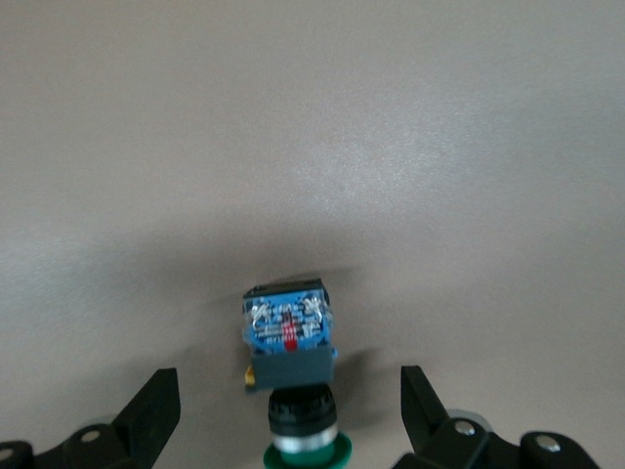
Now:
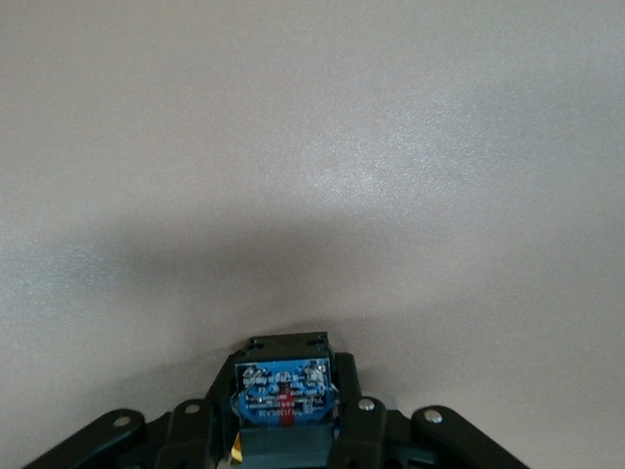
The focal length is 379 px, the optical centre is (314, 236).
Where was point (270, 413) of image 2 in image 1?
[275, 340]
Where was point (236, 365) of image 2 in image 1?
[245, 301]
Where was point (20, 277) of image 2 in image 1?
[62, 231]
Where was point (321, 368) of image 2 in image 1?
[317, 299]
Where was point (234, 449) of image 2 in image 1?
[247, 375]
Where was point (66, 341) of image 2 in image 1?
[100, 287]
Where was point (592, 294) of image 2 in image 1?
[556, 249]
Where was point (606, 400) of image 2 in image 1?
[569, 343]
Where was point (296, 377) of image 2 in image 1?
[296, 307]
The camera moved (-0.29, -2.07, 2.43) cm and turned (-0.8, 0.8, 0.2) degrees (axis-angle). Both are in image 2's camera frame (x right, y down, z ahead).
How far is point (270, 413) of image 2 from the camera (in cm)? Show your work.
Match in image 1: (275, 340)
Lens distortion: small
Corrected for the turn = (275, 340) rotated by (0.8, -0.8, -0.2) degrees = (270, 335)
Shift in y = 335 − 413 = -78 px
Pixels from centre = 335 − 236 = 99 px
Depth = (focal length × move down − pixels from centre × move ahead) / shift = (379 × (-2.07) − 99 × 2.43) / (-78) = (-784.53 − 240.57) / (-78) = -1025.1 / (-78) = 13.1 cm
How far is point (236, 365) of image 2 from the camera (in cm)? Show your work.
Match in image 1: (245, 301)
Lens distortion: small
Corrected for the turn = (245, 301) rotated by (0.8, -0.8, -0.2) degrees = (240, 296)
Shift in y = 296 − 365 = -69 px
Pixels from centre = 296 − 236 = 60 px
Depth = (focal length × move down − pixels from centre × move ahead) / shift = (379 × (-2.07) − 60 × 2.43) / (-69) = (-784.53 − 145.8) / (-69) = -930.33 / (-69) = 13.5 cm
